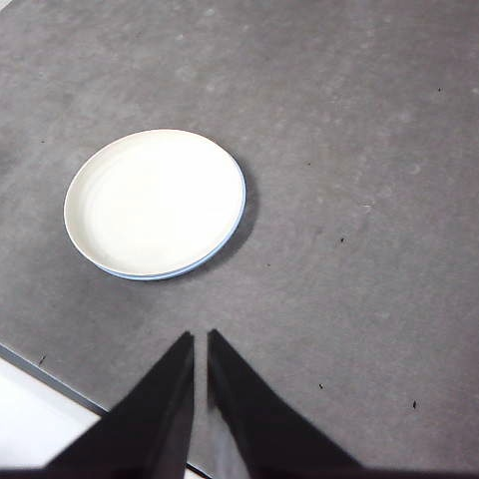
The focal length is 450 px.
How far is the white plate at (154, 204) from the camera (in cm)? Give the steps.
Physical size ≈ 19.3 cm
Edges: (95, 262), (213, 144)
Apparent size = √((213 − 95)² + (262 − 144)²) = 167 px
Depth = focal length × physical size / apparent size = 450 × 19.3 / 167 = 52.0 cm
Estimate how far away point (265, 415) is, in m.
0.079
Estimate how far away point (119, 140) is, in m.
0.578
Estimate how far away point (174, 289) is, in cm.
47.2
